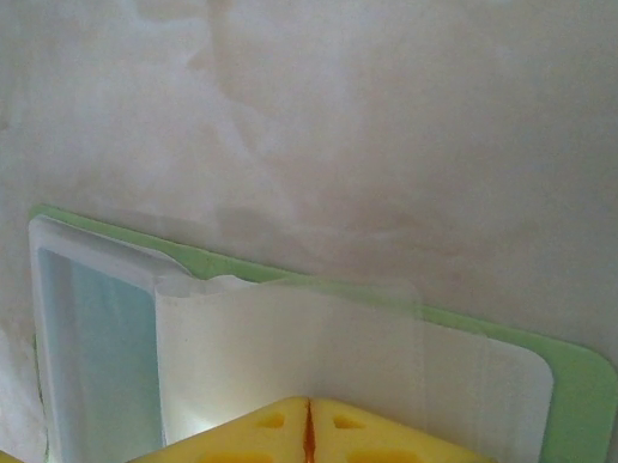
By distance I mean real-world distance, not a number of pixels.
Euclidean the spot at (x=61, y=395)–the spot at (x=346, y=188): 12.7 cm
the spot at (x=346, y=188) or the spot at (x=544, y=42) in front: the spot at (x=544, y=42)
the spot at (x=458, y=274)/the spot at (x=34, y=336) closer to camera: the spot at (x=458, y=274)
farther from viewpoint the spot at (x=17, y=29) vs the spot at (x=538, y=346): the spot at (x=17, y=29)
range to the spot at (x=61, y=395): 15.2 cm
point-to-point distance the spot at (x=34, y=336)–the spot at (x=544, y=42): 17.5 cm
